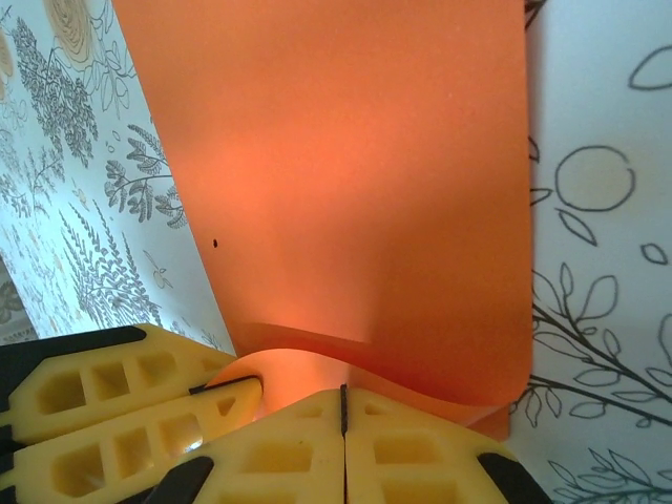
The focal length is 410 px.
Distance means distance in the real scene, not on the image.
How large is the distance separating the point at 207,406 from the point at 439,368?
69mm

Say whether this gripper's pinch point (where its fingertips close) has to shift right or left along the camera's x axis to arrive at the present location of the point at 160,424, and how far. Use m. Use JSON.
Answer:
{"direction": "left", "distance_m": 0.047}

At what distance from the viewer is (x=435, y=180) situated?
0.067 meters

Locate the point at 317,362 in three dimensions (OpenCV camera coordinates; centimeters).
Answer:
(-0.5, 2.8, 10.3)

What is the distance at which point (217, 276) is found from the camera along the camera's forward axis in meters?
0.130

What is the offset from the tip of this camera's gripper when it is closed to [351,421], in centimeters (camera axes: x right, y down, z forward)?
(0.1, -0.5, -2.0)

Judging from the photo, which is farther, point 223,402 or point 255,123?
point 223,402

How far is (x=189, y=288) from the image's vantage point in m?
0.151

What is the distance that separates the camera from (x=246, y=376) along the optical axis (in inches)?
4.87

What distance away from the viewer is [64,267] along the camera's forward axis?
287 millimetres

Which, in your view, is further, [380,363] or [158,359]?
[158,359]

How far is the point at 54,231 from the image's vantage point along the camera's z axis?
0.272 metres

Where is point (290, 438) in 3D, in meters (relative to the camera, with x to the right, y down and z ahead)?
(-0.008, 0.032, 0.070)

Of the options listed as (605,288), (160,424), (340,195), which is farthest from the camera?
(160,424)

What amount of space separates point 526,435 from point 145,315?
0.180 metres

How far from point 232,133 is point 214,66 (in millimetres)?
15

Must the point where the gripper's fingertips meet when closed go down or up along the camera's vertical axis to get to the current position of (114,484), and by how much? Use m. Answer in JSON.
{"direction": "down", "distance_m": 0.017}

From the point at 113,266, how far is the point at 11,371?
0.363ft

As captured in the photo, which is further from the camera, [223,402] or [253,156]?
[223,402]

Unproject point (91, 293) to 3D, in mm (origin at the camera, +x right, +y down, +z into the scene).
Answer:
(-157, 27, 258)

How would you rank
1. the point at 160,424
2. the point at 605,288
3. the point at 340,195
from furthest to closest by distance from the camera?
the point at 160,424 > the point at 340,195 > the point at 605,288

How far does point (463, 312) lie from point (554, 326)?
15 millimetres

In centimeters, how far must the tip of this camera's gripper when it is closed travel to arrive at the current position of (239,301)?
4.9

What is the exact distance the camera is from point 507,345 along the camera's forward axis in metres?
0.068

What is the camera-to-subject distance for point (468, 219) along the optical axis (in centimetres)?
6.5

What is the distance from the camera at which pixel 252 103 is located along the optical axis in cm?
9.0

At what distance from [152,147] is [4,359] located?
7.2cm
